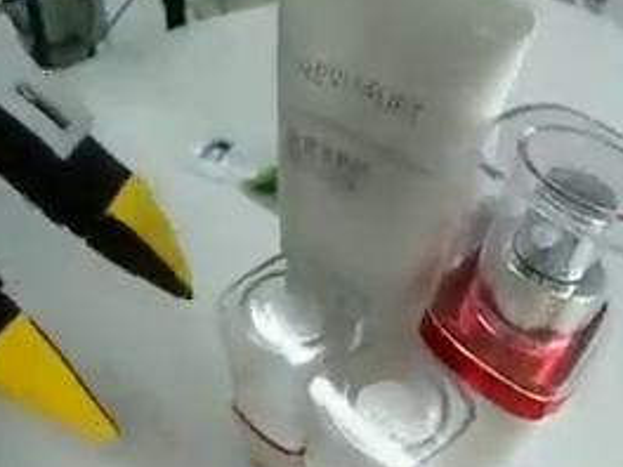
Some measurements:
Find the distance between the surface at (x=470, y=5) and the camera. Tell me briefly. Looks like 7.7 cm.
Find the distance between the tube seen at (x=378, y=133) and the camera. Tell me briefly. Looks like 10.2 cm.
Find the distance between the surface at (x=298, y=442) and the camera. Tell me briefly. Looks like 11.7 cm.
